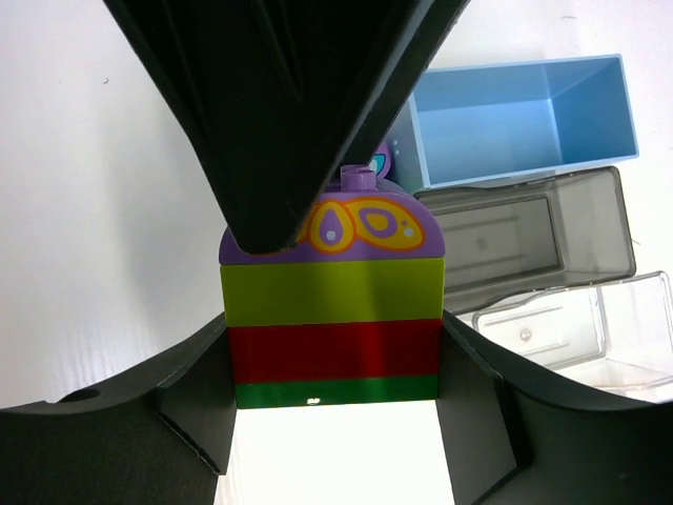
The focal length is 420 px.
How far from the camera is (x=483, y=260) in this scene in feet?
1.097

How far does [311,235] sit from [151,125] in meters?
0.228

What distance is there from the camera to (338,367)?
12.4 cm

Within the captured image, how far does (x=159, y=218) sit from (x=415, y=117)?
182mm

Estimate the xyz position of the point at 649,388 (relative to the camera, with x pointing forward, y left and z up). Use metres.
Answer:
(0.366, -0.273, -0.117)

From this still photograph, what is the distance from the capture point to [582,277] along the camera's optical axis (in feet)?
1.082

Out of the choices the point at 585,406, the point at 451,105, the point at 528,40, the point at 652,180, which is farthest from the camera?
the point at 652,180

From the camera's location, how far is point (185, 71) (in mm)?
74

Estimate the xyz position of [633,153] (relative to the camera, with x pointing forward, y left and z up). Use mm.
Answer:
(286, -202, 73)

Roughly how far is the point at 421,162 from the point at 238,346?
6.64 inches

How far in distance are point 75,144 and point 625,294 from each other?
1.483ft

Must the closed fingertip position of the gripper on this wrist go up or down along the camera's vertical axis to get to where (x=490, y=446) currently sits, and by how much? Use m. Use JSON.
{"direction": "down", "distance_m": 0.018}

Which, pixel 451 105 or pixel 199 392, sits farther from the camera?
pixel 451 105

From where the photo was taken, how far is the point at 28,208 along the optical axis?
0.866ft

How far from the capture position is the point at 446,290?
1.070 feet

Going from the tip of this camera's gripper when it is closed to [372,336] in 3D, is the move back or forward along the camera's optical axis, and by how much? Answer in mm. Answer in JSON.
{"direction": "back", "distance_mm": 27}

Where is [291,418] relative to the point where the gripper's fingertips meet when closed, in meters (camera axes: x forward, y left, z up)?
(0.147, 0.035, -0.093)

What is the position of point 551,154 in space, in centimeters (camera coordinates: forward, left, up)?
(35.0, -17.7, 8.8)

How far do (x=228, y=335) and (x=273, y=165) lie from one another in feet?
0.198

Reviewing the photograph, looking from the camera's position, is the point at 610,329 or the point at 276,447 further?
the point at 610,329

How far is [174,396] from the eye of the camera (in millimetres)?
82

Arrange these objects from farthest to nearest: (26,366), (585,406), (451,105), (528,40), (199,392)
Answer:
(528,40) > (451,105) > (26,366) > (199,392) > (585,406)

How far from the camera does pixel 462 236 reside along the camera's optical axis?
33.1 centimetres

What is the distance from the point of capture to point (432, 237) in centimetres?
11.4

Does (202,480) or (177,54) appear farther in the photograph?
(202,480)

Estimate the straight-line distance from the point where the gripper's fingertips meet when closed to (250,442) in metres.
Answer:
0.188

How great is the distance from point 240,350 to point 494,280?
0.264 meters
